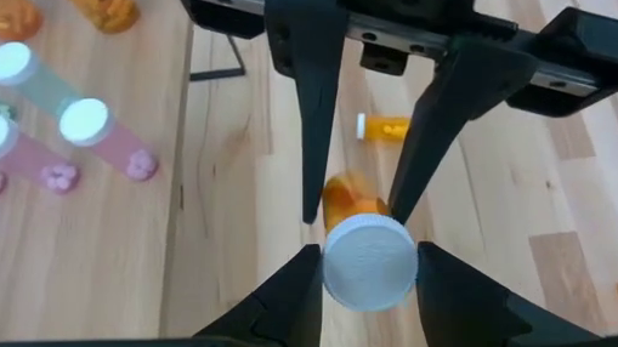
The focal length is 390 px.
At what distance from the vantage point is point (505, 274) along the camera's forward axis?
0.350 metres

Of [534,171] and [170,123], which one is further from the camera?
[534,171]

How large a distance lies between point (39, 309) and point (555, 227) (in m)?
0.419

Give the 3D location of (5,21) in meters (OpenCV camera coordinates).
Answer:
(-0.233, -0.117, 0.320)

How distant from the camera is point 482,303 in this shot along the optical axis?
0.220ft

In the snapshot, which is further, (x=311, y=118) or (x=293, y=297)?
(x=311, y=118)

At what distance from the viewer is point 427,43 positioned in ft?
0.512

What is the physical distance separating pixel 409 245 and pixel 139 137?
0.781 feet

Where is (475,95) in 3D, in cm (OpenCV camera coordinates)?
(6.0, -2.8, 13.9)

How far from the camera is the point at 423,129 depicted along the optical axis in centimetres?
14.2

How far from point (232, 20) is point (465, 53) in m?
0.107

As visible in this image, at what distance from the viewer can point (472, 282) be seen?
7.7 cm

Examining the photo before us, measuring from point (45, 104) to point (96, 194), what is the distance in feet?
0.216

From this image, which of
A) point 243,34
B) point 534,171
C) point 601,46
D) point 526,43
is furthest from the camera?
point 534,171

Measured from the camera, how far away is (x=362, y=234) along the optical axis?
0.097 metres

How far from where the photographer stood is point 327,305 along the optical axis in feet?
1.179

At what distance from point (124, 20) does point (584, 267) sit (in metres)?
0.450

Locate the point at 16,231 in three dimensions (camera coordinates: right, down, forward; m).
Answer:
(-0.191, 0.038, 0.263)

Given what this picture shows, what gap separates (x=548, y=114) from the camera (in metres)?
0.183

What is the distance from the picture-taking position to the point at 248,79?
0.476 m

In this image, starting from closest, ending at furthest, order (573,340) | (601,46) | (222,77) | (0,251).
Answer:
(573,340)
(601,46)
(0,251)
(222,77)

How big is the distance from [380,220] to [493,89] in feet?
0.245
